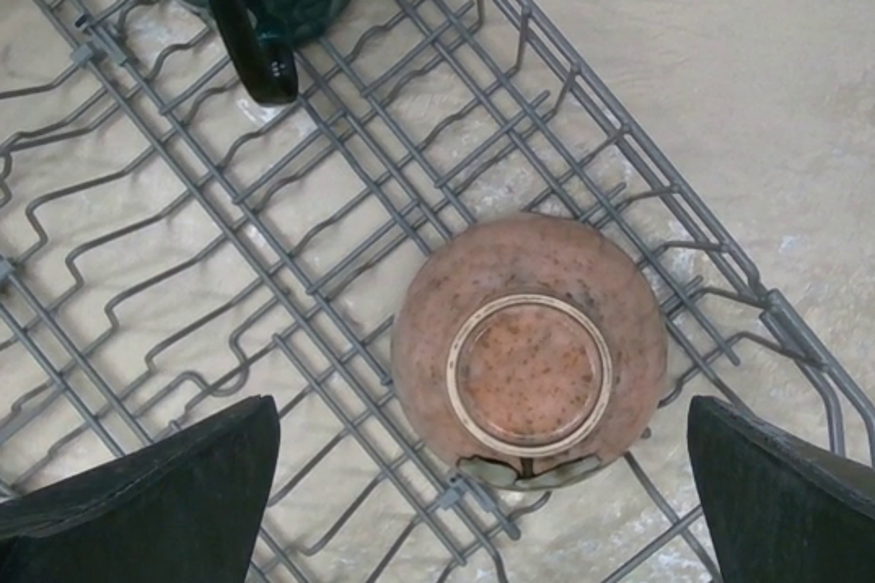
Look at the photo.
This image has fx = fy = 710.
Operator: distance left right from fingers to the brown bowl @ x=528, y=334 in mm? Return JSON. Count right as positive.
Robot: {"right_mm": 18}
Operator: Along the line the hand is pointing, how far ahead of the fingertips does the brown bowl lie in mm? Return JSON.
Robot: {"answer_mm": 98}
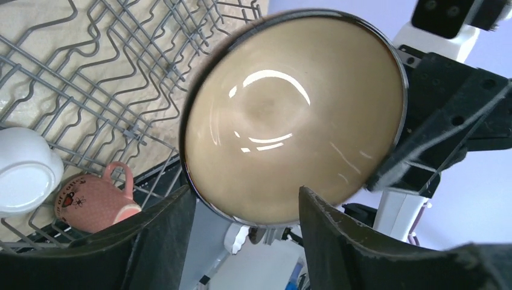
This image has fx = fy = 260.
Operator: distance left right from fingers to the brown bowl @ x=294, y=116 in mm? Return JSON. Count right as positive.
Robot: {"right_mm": 30}
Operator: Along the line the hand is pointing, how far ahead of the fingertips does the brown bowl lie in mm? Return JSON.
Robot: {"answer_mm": 45}
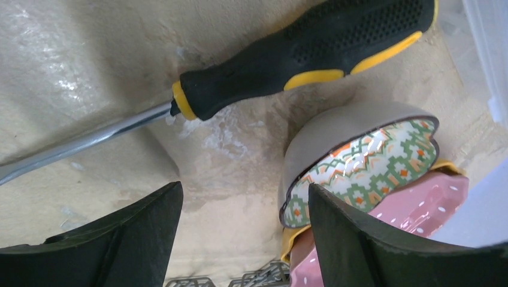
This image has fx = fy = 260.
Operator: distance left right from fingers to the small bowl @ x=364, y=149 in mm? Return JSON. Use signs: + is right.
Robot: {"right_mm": 78}
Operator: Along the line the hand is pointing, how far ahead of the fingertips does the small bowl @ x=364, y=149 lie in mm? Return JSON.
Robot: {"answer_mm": 30}
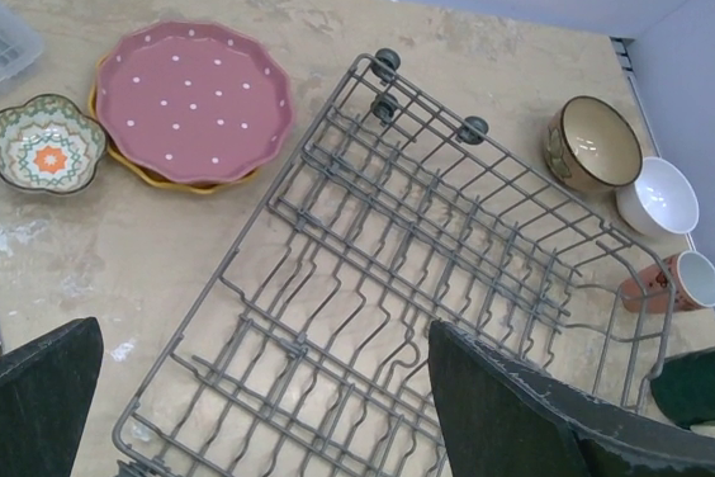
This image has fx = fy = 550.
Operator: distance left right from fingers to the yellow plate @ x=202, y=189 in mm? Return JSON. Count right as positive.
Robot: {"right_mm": -79}
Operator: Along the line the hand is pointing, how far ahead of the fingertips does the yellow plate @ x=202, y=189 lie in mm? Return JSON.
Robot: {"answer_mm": 314}
